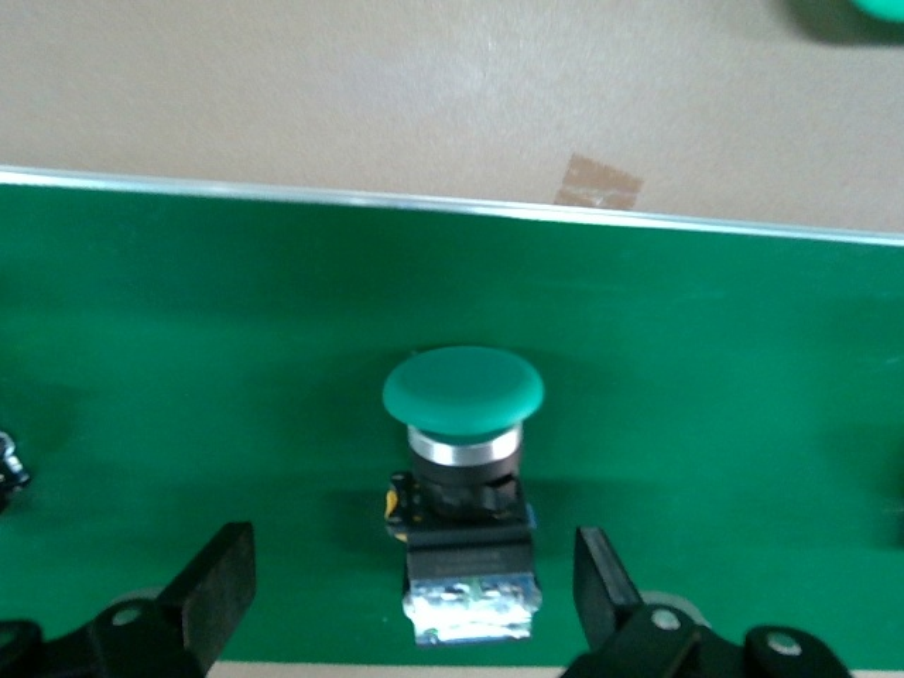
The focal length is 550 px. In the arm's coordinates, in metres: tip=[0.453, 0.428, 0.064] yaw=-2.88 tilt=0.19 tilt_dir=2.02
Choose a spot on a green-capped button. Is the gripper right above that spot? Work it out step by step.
Green-capped button: pixel (461, 496)
Spot straight below the gripper: (419, 540)
Offset right in the image: about 0.012 m
Offset up in the image: about 0.026 m
Image right, in the arm's axes = (cos(yaw), sin(yaw)) = (cos(-2.88), sin(-2.88)) = (-0.966, -0.259)
Image up, in the arm's axes = (-sin(yaw), cos(yaw)) = (0.259, -0.966)
Move = offset right * image right + offset up * image up = 0.012 * (-0.966, -0.259) + 0.026 * (0.259, -0.966) = (-0.005, -0.028) m
Target = tip + move = (0.453, 0.428) + (-0.005, -0.028) = (0.448, 0.400) m
Distance to move = sqrt((-0.005)^2 + (-0.028)^2) = 0.028 m
Lined up (within 0.02 m)? 0.028 >= 0.02, so no
